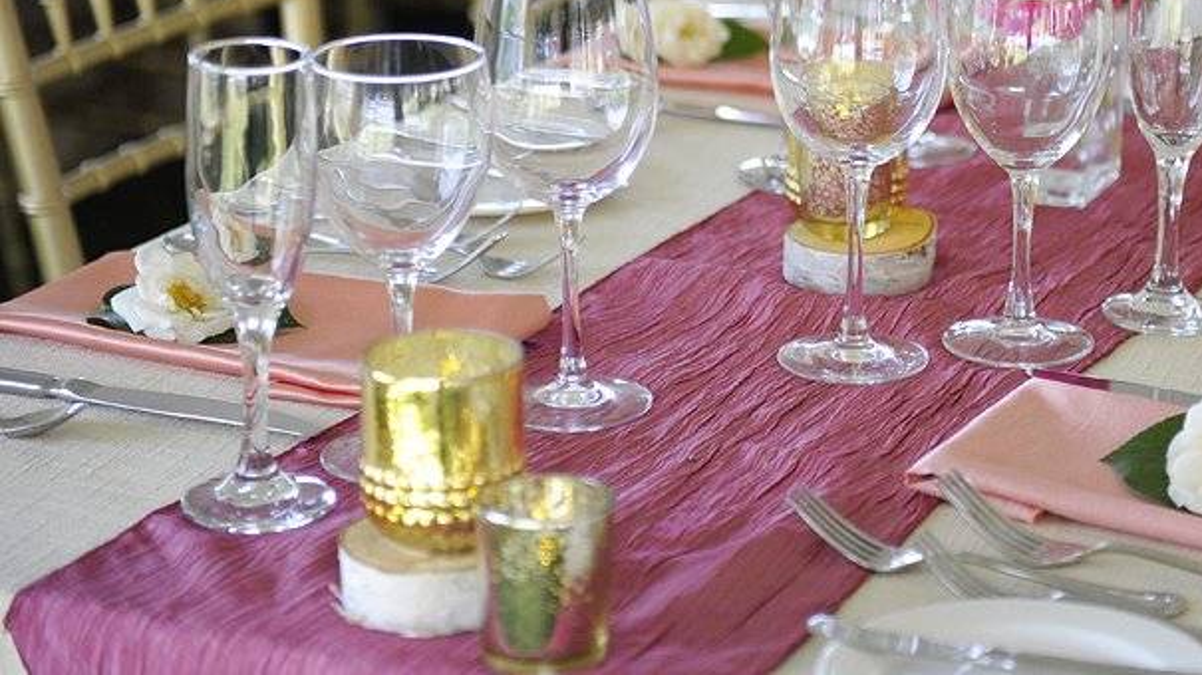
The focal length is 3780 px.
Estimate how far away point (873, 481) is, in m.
1.597
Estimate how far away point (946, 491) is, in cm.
156.8
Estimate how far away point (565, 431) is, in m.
1.639
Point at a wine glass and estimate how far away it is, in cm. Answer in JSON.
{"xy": [571, 124], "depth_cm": 162.3}
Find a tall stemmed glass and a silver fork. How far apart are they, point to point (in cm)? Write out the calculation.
Tall stemmed glass: at (249, 253), depth ≈ 152.1 cm
Silver fork: at (1073, 552), depth ≈ 152.7 cm
Offset in the image plane ≈ 35.4 cm
Depth offset = 152.7 - 152.1 = 0.6 cm
Total distance = √(offset in the image plane² + depth offset²) = √(35.4² + 0.6²) = 35.4 cm
